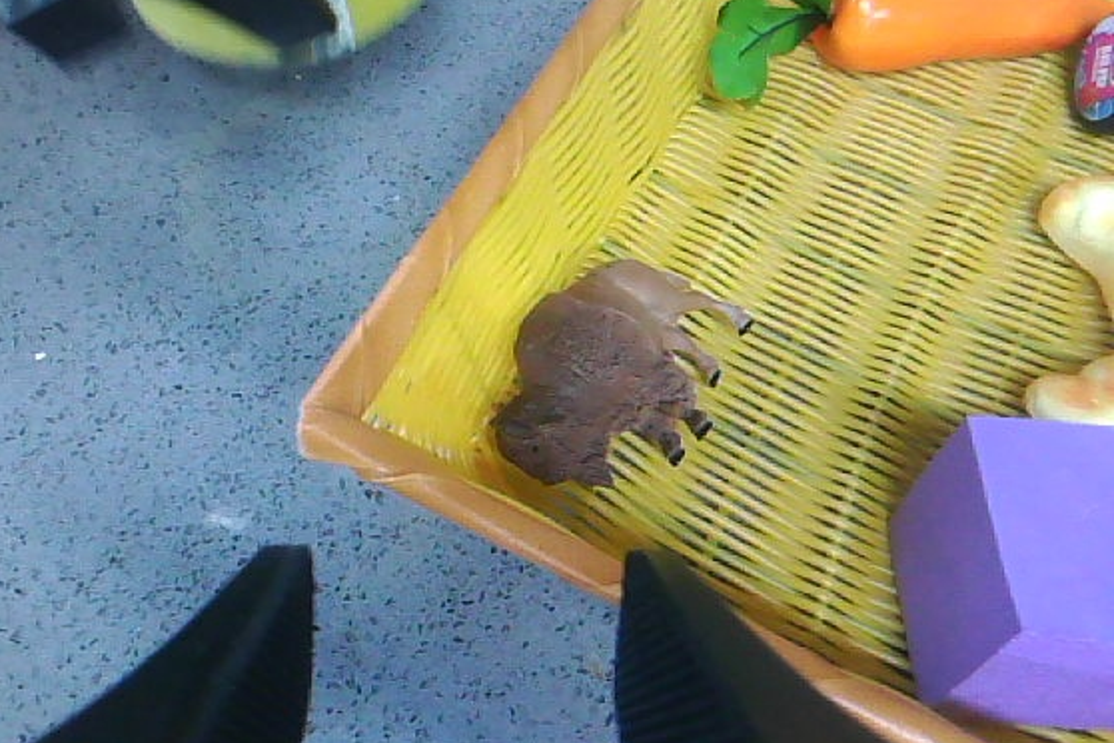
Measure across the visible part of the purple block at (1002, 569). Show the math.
Actual size ≈ 7.9 cm
Endpoints: (1002, 418), (1002, 720)
Size in the image = 720 - 418 = 302 px
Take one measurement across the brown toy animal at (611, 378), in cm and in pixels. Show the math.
Actual size ≈ 5.8 cm
Endpoints: (517, 341), (705, 416)
Size in the image = √((705 - 517)² + (416 - 341)²) = 202 px
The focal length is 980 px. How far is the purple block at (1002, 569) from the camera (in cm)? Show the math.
Depth = focal length · actual size / size in the image = 980 · 7.9 / 302 = 25.6 cm
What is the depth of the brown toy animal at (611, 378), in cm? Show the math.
Depth = focal length · actual size / size in the image = 980 · 5.8 / 202 = 28.1 cm
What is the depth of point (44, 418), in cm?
30.9
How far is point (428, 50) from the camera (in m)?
0.40
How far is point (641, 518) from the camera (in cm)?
29.0
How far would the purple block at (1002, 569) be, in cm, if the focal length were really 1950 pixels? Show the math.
Depth = focal length · actual size / size in the image = 1950 · 7.9 / 302 = 51.0 cm
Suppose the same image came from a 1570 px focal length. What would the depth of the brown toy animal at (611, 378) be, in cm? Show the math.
Depth = focal length · actual size / size in the image = 1570 · 5.8 / 202 = 45.1 cm
